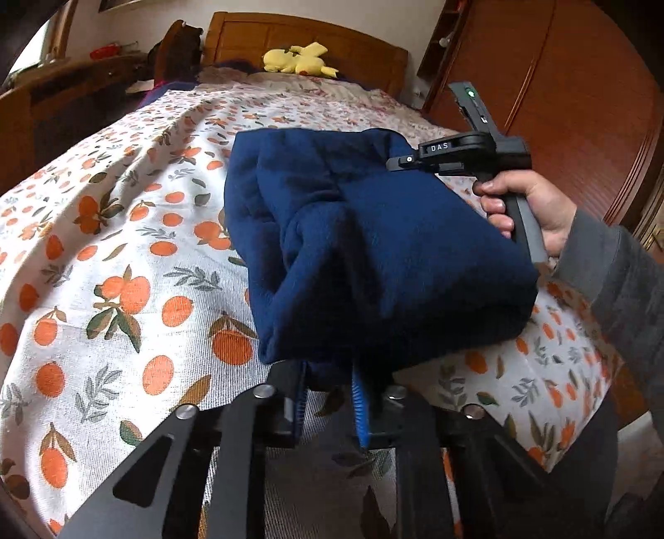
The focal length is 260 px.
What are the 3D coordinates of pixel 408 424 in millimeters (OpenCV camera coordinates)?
(22, 41, 62)

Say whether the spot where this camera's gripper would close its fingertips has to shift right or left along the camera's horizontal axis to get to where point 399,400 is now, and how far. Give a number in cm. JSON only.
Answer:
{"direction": "right", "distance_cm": 2.2}

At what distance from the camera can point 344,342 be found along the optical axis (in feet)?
0.327

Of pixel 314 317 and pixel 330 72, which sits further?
pixel 330 72

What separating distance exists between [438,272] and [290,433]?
0.278 feet

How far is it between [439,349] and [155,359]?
14.8 cm

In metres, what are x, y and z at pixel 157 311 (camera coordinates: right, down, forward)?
(-0.098, 0.018, 0.120)

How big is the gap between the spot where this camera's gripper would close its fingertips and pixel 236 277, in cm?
7.8

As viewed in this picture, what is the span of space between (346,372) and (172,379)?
0.266ft

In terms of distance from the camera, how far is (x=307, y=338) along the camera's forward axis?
96 millimetres

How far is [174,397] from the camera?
89 millimetres

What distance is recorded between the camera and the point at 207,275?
15.1 cm

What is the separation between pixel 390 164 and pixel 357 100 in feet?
4.392

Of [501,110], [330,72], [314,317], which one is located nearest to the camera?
[314,317]

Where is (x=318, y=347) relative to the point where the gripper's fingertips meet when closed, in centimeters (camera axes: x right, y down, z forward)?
(-0.5, -0.8, -3.2)

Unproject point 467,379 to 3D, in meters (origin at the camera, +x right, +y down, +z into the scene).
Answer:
(0.093, 0.069, 0.147)

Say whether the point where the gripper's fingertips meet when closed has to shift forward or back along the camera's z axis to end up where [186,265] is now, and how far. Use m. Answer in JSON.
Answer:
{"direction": "forward", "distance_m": 0.022}

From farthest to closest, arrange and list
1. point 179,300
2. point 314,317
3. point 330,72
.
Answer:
point 330,72 → point 179,300 → point 314,317

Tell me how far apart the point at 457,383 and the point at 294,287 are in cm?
12.7

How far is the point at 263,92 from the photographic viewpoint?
84.3 centimetres

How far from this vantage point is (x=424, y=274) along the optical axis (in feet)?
0.335

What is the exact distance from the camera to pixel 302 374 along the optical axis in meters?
0.090

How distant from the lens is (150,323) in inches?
4.52

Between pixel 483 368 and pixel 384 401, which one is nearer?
pixel 384 401

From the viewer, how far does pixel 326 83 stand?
3.897 ft

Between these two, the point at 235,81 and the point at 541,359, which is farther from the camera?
the point at 235,81
